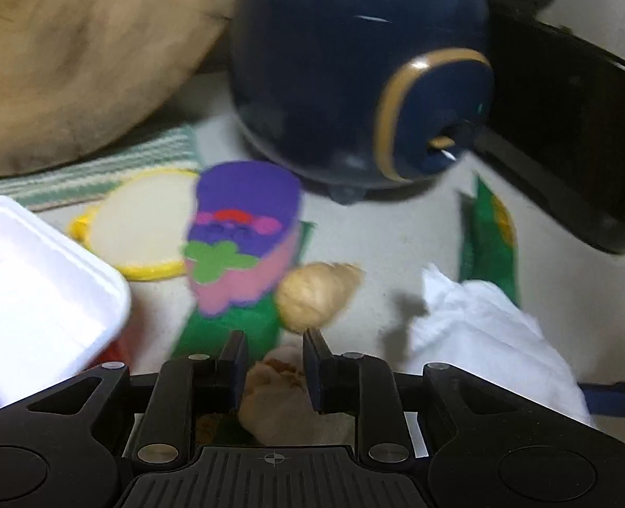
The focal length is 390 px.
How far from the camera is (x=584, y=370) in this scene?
21.1cm

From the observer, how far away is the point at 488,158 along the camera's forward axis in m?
0.392

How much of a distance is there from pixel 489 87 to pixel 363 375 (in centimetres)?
25.1

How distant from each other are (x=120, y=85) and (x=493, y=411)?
1.117 feet

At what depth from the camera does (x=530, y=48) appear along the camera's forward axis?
28.9cm

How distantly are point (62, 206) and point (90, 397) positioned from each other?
27.0 centimetres

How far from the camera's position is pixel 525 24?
283 mm

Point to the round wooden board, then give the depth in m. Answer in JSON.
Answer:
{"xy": [52, 36], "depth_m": 0.239}

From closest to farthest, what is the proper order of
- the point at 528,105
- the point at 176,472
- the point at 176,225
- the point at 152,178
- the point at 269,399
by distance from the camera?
the point at 176,472, the point at 269,399, the point at 176,225, the point at 152,178, the point at 528,105

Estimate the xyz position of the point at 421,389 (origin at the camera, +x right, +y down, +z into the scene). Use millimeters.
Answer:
(28, 34, 92)

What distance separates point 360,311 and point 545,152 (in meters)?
0.239

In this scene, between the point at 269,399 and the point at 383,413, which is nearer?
the point at 383,413

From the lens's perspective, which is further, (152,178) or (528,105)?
(528,105)

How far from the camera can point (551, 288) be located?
0.867 ft

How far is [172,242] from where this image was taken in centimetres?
24.2

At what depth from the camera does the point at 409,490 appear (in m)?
0.053

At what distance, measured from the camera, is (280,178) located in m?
0.244

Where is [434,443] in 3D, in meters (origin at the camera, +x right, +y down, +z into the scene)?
(0.028, 0.042, 0.076)
